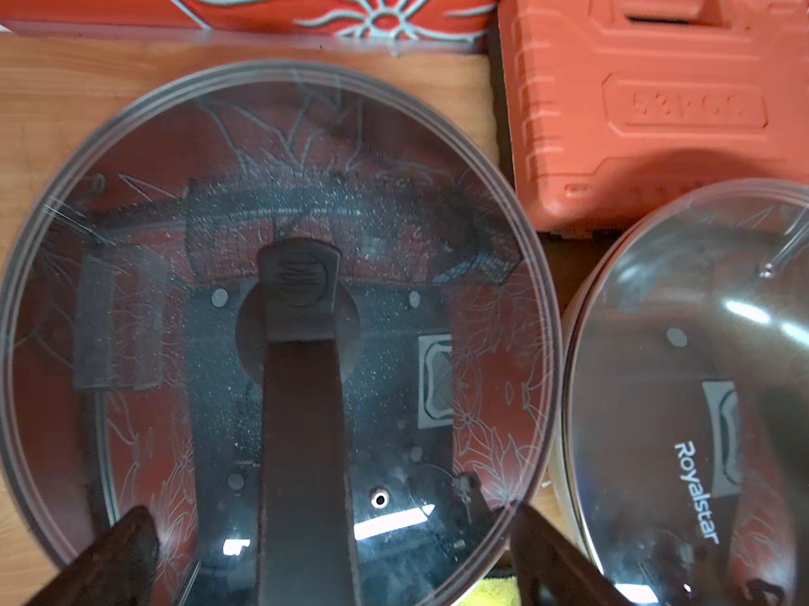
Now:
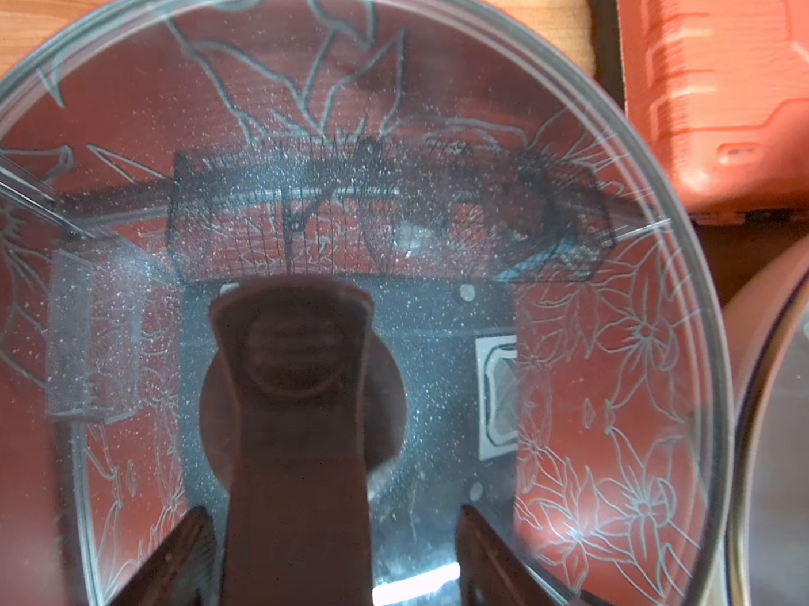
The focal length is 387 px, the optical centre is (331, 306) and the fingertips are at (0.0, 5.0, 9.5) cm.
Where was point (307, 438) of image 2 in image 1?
[307, 328]
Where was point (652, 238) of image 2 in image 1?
[522, 247]
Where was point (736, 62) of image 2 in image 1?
[574, 133]
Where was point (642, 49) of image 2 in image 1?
[520, 124]
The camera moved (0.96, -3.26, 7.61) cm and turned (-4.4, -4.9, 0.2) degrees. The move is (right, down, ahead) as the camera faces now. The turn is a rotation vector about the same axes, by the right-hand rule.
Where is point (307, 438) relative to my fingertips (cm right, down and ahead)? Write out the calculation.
Match in image 1: (307, 328)
Lens distortion: small
Without the rotation = (307, 328) rotated by (4.4, 4.9, -0.2) degrees = (340, 298)
Disparity in y = 298 − 438 = -140 px
Pixels from centre = 298 − 306 = -8 px
Depth = (focal length × move down − pixels from centre × move ahead) / disparity = (387 × (-3.26) − (-8) × 7.61) / (-140) = (-1261.62 − (-60.88)) / (-140) = -1200.74 / (-140) = 8.6 cm
Right of the camera = (x − centre x) × depth / focal length = (307 − 331) × 8.6 / 387 = -0.5 cm
Down from the camera = (y − centre y) × depth / focal length = (438 − 306) × 8.6 / 387 = 2.9 cm
From the fingertips = (right, down, depth) − fingertips = (-0.5, 2.9, 8.6) − (0.0, 5.0, 9.5) = (-0.5, -2.1, -0.9) cm
If I closed now, would that point be between the fingertips? no
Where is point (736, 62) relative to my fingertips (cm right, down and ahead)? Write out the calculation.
Match in image 1: (574, 133)
Lens distortion: small
Without the rotation = (574, 133) rotated by (4.4, 4.9, -0.2) degrees = (633, 83)
Disparity in x = 633 − 736 = -103 px
Pixels from centre = 633 − 331 = 302 px
Depth = (focal length × move right − pixels from centre × move ahead) / disparity = (387 × 0.96 − 302 × 7.61) / (-103) = (371.52 − 2298.22) / (-103) = -1926.7 / (-103) = 18.7 cm
Right of the camera ≈ 19.7 cm
Down from the camera ≈ -11.1 cm
From the fingertips = (right, down, depth) − fingertips = (19.7, -11.1, 18.7) − (0.0, 5.0, 9.5) = (19.7, -16.1, 9.2) cm
If I closed now, would that point be between the fingertips? no
